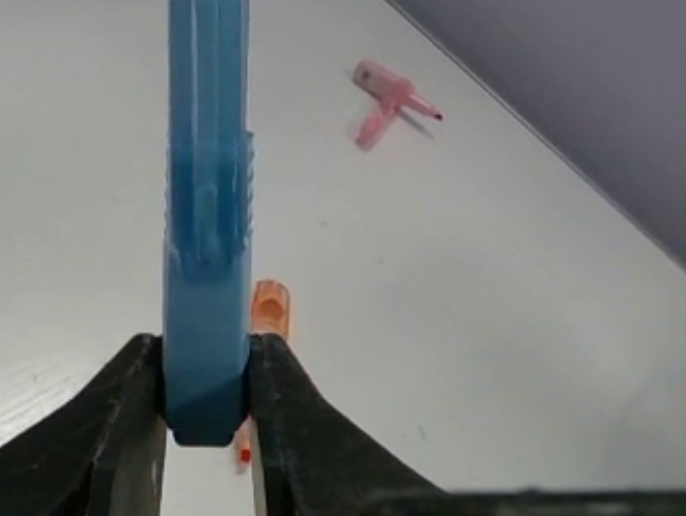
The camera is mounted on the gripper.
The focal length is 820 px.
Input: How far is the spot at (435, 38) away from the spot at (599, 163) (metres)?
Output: 0.206
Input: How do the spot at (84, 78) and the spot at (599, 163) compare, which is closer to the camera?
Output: spot at (84, 78)
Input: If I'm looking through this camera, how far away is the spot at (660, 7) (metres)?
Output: 0.721
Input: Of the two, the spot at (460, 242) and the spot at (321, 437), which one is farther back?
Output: spot at (460, 242)
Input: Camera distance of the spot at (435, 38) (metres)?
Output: 0.848
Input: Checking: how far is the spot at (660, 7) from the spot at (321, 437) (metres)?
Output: 0.720
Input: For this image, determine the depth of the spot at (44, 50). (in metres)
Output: 0.504
